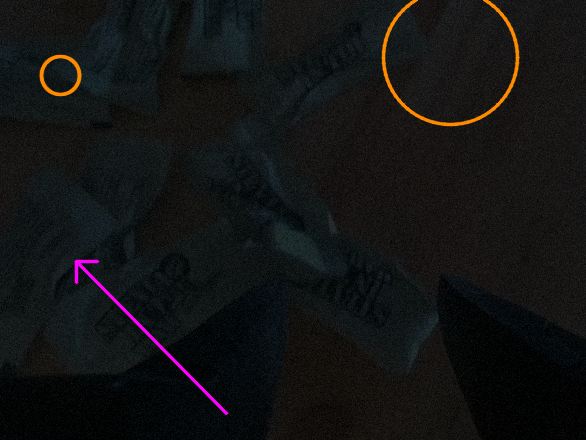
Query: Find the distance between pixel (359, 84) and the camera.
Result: 13.3 cm.
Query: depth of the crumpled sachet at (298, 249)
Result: Somewhere near 11.2 cm.
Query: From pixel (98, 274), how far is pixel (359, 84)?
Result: About 10.1 cm, straight-line.
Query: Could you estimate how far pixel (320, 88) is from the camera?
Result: Close to 13.1 cm.
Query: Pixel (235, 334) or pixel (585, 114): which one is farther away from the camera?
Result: Pixel (585, 114) is further.
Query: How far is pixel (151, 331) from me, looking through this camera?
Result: Estimated at 11.7 cm.
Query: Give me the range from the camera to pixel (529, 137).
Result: Close to 12.4 cm.
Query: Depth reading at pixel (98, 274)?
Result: Around 12.2 cm.
